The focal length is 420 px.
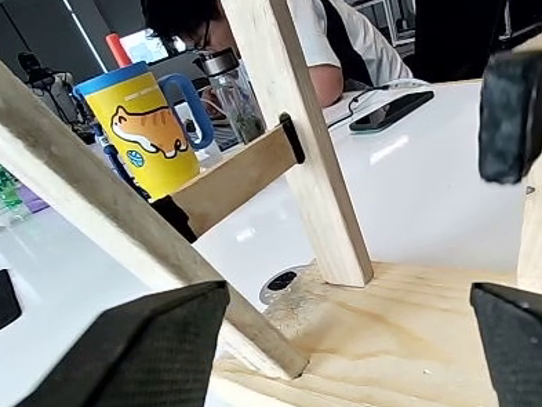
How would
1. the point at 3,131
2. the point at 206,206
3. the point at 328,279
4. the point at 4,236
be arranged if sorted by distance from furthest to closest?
the point at 4,236 > the point at 328,279 > the point at 206,206 > the point at 3,131

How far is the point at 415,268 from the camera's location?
0.275m

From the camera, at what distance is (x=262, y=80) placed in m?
0.273

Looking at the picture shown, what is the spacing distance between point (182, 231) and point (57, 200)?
0.177 feet

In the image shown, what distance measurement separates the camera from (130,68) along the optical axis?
53.5 cm

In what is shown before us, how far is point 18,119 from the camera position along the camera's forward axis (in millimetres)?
174

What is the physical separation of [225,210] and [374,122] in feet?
1.742

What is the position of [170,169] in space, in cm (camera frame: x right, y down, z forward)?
(-12.3, -4.0, 56.7)

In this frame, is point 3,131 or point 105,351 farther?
point 3,131

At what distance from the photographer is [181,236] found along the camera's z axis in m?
0.197

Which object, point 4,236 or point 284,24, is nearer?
point 284,24

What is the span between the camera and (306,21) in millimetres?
1022

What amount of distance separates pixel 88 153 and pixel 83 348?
0.132 metres

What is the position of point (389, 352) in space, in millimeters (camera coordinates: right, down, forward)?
(64, 81, 213)

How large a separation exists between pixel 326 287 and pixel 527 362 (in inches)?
9.36

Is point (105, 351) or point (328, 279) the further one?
point (328, 279)

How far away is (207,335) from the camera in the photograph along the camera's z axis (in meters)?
0.091

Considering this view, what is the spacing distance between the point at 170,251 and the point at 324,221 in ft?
0.389

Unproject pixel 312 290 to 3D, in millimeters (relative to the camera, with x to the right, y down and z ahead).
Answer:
(30, 63, 300)

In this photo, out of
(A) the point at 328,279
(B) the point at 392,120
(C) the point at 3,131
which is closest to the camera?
(C) the point at 3,131

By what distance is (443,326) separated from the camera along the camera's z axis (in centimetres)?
21.5

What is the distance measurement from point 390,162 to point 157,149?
292 mm

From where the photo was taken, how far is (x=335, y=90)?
101.3 centimetres
